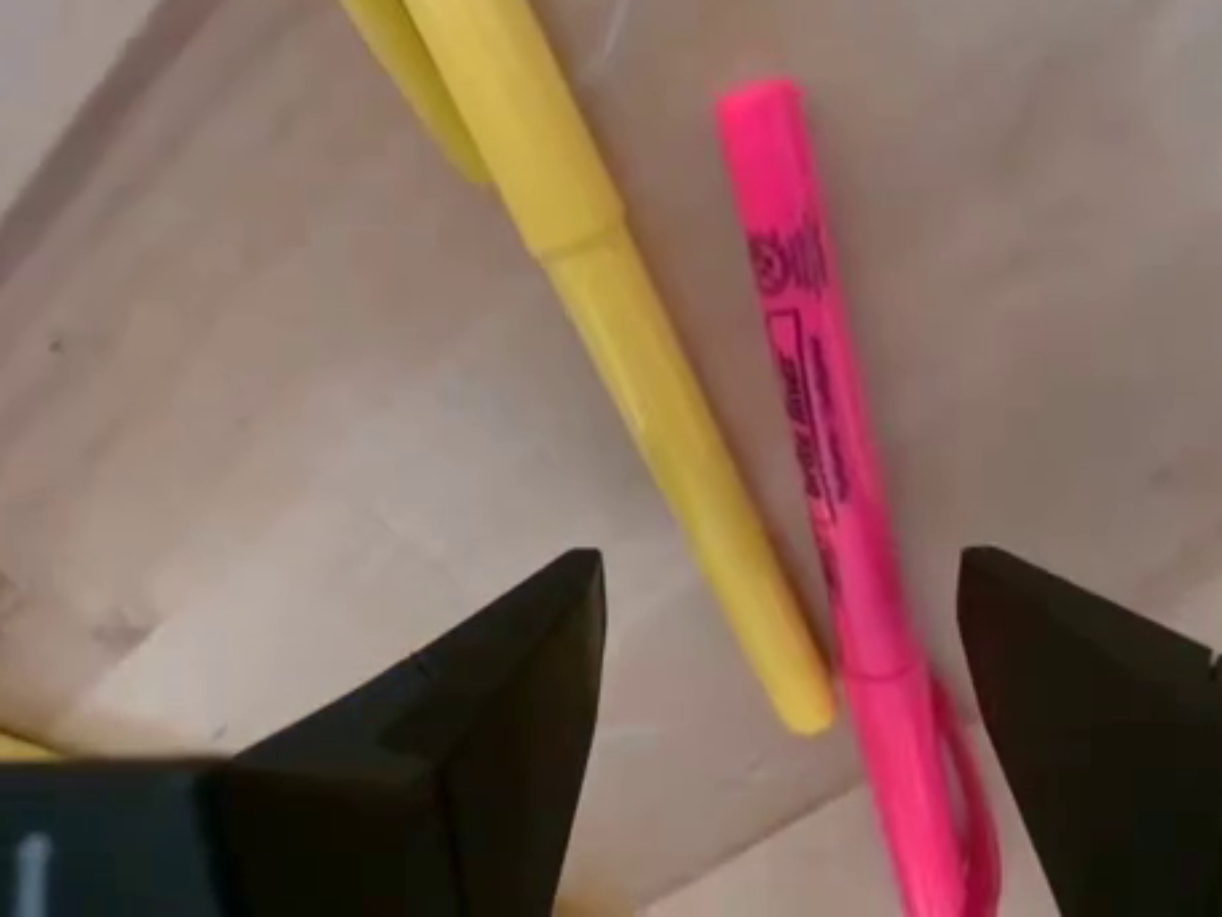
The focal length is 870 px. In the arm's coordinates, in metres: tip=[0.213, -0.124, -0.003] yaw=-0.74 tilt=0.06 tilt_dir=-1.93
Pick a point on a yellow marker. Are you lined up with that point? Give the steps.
Yellow marker: at (470, 60)
Going straight down, the gripper lands at: (788, 571)
Offset right in the image ≈ -0.033 m
Offset up in the image ≈ 0.062 m
Image right, in the arm's axes = (cos(yaw), sin(yaw)) = (cos(-0.74), sin(-0.74)) = (0.738, -0.674)
Image up, in the arm's axes = (-sin(yaw), cos(yaw)) = (0.674, 0.738)
Move = offset right · image right + offset up · image up = -0.033 · (0.738, -0.674) + 0.062 · (0.674, 0.738) = (0.017, 0.068) m
Goal = tip + move = (0.213, -0.124) + (0.017, 0.068) = (0.230, -0.056) m
Length of the move = √(0.017² + 0.068²) = 0.070 m
Lined up (within 0.02 m)? 0.070 ≥ 0.02, so no
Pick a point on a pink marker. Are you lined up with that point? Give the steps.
Pink marker: at (899, 703)
Going straight down, the gripper lands at: (788, 571)
Offset right in the image ≈ 0.016 m
Offset up in the image ≈ -0.019 m
Image right, in the arm's axes = (cos(yaw), sin(yaw)) = (cos(-0.74), sin(-0.74)) = (0.738, -0.674)
Image up, in the arm's axes = (-sin(yaw), cos(yaw)) = (0.674, 0.738)
Move = offset right · image right + offset up · image up = 0.016 · (0.738, -0.674) + (-0.019) · (0.674, 0.738) = (-0.001, -0.025) m
Goal = tip + move = (0.213, -0.124) + (-0.001, -0.025) = (0.212, -0.149) m
Length of the move = √((-0.001)² + (-0.025)²) = 0.025 m
Lined up (within 0.02 m)? 0.025 ≥ 0.02, so no
